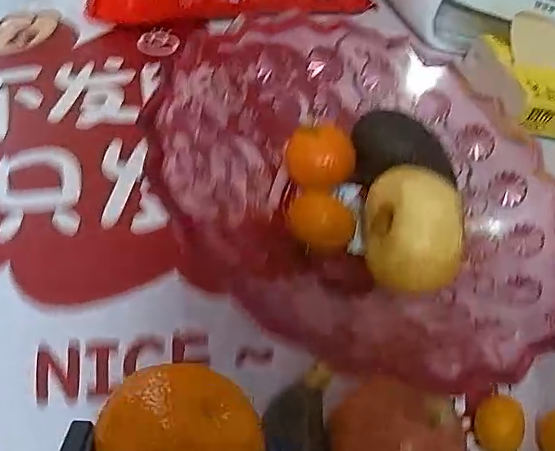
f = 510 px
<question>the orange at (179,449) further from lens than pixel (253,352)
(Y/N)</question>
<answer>N</answer>
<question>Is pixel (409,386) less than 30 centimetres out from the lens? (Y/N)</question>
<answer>Y</answer>
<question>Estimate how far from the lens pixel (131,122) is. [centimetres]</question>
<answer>around 34.2 centimetres</answer>
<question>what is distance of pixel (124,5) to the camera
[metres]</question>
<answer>around 0.387 metres</answer>
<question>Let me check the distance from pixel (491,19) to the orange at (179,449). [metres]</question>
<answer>around 0.517 metres</answer>
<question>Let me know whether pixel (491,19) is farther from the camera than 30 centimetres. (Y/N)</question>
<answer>Y</answer>
